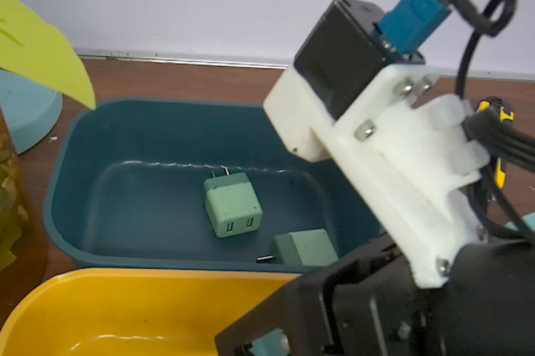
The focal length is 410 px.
Any idea how wide the teal plug @ (229, 196) is? Reply in plain English.
I'd put it at 0.045 metres.
The teal plug @ (229, 196) is how far from the camera? Reply in plain English.
Depth: 0.351 metres.
